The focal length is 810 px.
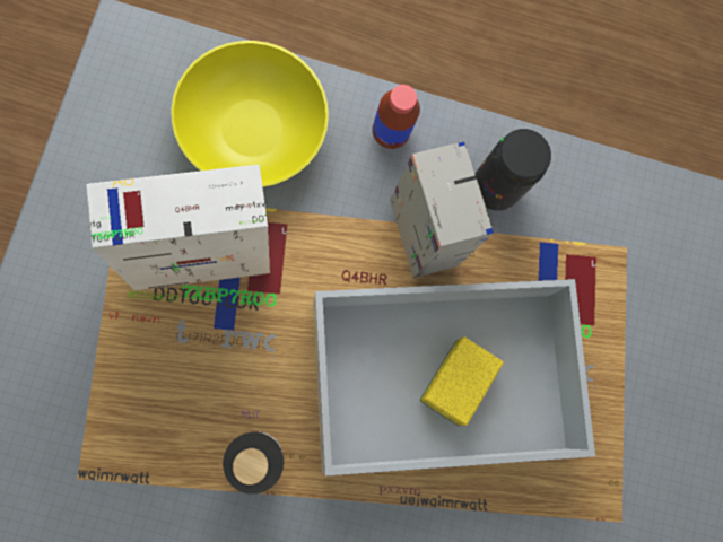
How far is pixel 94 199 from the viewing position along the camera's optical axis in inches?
29.20

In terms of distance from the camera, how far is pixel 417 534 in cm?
93.2

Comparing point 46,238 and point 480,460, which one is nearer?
point 480,460

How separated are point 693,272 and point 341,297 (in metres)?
0.463

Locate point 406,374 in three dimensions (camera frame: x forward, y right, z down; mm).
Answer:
(964, 53, 123)

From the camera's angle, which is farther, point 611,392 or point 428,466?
point 611,392

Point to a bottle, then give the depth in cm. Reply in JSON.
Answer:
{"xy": [253, 462], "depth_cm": 70.6}

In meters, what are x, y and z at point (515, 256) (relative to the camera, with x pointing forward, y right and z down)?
(1.010, 0.193, -0.018)

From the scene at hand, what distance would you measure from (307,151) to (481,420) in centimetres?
38.5

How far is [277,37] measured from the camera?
203.1 cm

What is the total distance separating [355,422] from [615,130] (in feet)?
4.643

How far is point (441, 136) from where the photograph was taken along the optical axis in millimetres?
1032

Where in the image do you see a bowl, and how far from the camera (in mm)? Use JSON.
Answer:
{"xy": [250, 111], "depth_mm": 1008}

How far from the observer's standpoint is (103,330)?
94.1 cm

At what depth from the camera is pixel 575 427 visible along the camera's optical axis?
93.1 centimetres

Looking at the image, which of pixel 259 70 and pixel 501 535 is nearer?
pixel 501 535

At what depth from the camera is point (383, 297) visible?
928 millimetres

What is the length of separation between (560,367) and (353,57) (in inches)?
50.56

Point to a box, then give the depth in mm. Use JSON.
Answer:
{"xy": [440, 209], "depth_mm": 831}

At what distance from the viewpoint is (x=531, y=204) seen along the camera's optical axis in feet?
3.366
